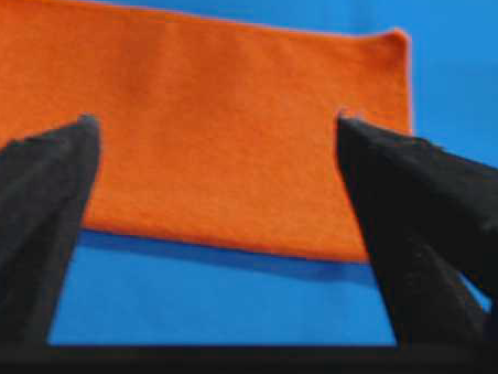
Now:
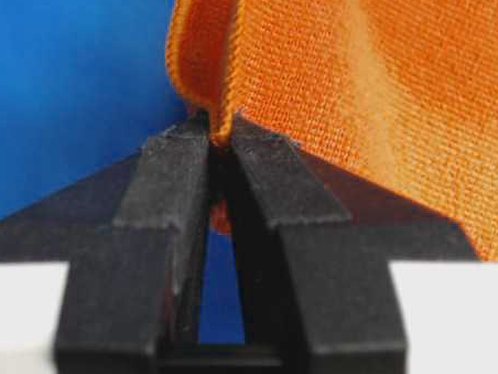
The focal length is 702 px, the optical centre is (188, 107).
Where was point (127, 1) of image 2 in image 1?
out of view
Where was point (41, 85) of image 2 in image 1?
out of view
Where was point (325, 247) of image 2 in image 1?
out of view
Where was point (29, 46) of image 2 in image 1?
out of view
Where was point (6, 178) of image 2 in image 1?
out of view
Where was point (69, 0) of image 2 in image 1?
out of view
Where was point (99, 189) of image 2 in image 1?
on the gripper
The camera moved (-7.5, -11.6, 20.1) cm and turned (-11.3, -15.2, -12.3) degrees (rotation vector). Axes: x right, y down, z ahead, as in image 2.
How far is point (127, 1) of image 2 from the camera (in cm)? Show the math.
Match in image 1: out of view, so can't triangulate
Estimated depth ≈ 22.8 cm
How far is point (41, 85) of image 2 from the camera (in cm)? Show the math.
Match in image 1: out of view, so can't triangulate
Estimated depth ≈ 21.8 cm
